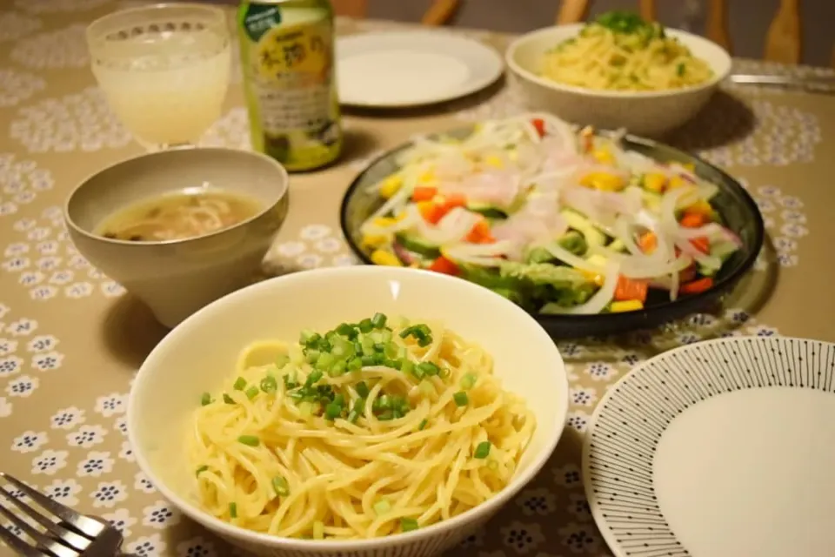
Operator: Am I right that the soup bowl at <184, 258> is wider than 22 cm? Yes or no?
Robot: no
Operator: Between the bowl of pasta with scallion at <618, 73> and the empty white plate at <411, 69>, which is nearer the lens?
Robot: I'd say the bowl of pasta with scallion.
Operator: Which is nearer to us in this shot, the white pasta bowl at <611, 102> or the soup bowl at <184, 258>?
Robot: The soup bowl, it seems.
Operator: Okay, and how long is the bowl of pasta with scallion at <618, 73>? Roughly is fine.
Robot: Somewhere around 17 cm.
